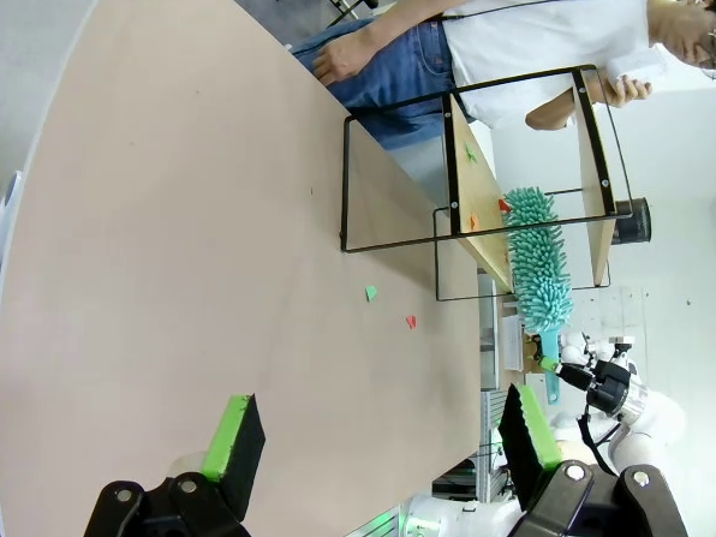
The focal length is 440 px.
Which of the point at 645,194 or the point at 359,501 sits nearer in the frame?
the point at 359,501

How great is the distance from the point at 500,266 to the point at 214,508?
2.201ft

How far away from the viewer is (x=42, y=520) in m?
0.186

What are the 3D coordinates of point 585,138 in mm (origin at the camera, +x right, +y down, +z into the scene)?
(285, -164, 479)

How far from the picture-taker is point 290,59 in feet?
1.648

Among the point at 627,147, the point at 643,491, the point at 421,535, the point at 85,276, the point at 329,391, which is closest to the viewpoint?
the point at 643,491

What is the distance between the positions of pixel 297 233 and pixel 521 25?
588 mm

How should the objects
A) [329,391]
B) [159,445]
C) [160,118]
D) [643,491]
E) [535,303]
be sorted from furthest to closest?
[535,303] > [329,391] > [160,118] > [159,445] > [643,491]

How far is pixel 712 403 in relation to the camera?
2.467 metres

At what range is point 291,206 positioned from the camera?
0.479 m

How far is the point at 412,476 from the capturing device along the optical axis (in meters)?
0.703

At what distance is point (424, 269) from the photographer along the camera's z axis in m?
0.857

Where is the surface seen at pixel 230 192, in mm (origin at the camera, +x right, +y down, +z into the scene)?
(-120, -71, 392)

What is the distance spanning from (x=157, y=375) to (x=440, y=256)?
0.742 meters

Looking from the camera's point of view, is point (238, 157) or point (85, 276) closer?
point (85, 276)

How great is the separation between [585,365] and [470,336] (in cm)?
40.4

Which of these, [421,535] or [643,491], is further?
[421,535]

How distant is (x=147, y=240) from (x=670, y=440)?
3.047 ft

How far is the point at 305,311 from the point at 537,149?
2531 mm

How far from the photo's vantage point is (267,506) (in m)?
0.378

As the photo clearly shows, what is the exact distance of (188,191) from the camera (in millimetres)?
345

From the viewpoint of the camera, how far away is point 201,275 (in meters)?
0.349

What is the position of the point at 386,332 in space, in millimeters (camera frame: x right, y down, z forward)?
(44, 98, 666)
